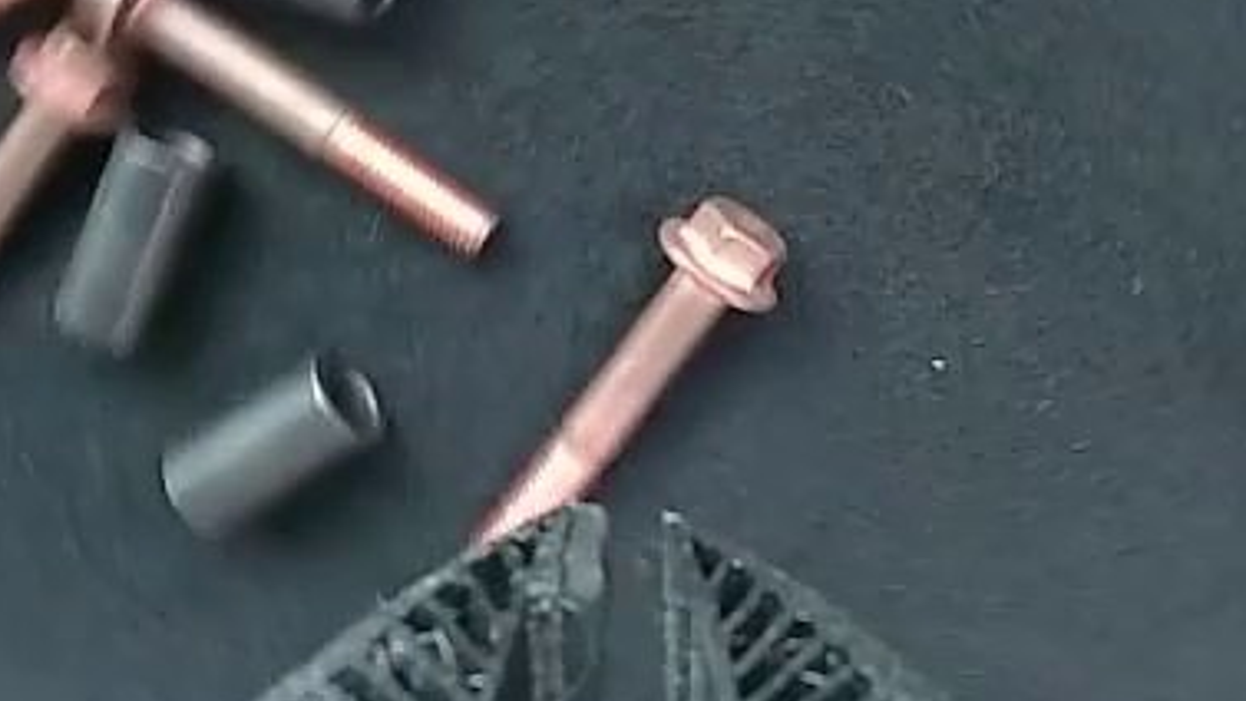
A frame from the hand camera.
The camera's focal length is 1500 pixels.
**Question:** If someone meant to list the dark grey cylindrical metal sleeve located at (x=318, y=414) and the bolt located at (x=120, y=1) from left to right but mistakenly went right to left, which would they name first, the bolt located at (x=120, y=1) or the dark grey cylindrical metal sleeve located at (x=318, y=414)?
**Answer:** the dark grey cylindrical metal sleeve

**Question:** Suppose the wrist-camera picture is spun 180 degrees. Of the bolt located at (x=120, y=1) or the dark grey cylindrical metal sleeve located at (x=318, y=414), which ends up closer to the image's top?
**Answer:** the dark grey cylindrical metal sleeve

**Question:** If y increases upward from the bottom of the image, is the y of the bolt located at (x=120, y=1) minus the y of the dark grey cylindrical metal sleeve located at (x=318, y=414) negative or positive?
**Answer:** positive

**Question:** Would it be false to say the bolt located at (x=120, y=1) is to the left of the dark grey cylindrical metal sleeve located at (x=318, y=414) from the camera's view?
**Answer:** no

